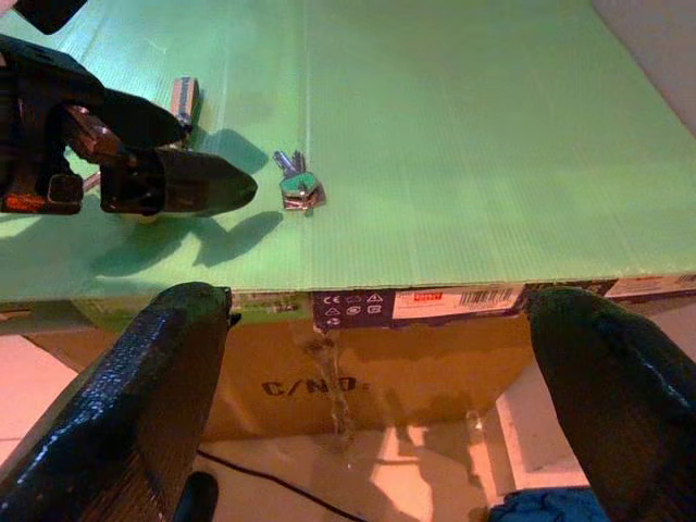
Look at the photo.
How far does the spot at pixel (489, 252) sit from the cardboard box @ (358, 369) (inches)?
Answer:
10.5 inches.
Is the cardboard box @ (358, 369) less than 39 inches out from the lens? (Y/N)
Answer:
Y.
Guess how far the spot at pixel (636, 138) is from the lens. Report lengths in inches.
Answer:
11.1 inches.
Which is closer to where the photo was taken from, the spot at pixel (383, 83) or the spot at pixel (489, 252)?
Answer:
The spot at pixel (489, 252).
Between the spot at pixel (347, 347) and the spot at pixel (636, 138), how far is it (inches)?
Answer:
10.9 inches.
